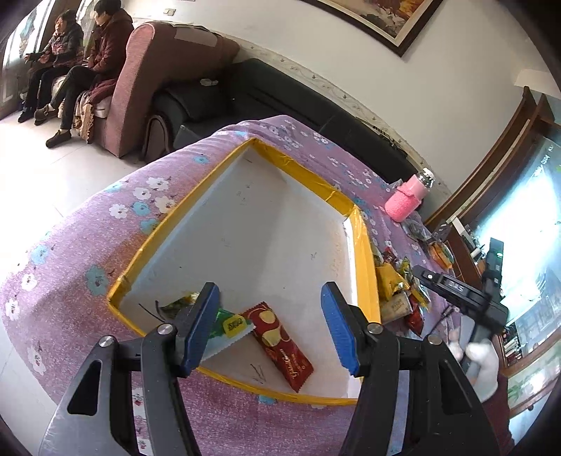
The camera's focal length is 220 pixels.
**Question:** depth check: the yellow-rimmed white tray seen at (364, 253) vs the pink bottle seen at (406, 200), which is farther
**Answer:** pink bottle

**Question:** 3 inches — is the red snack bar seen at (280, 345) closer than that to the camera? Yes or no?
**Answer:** No.

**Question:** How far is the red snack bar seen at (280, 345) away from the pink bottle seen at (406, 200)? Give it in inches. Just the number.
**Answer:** 22

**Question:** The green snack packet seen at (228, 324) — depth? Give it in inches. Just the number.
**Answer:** 5

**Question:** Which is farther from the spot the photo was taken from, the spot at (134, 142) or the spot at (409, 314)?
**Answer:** spot at (134, 142)

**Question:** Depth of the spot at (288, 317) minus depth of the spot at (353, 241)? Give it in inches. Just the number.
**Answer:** -5

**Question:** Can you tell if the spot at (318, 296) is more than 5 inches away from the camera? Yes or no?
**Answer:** Yes.

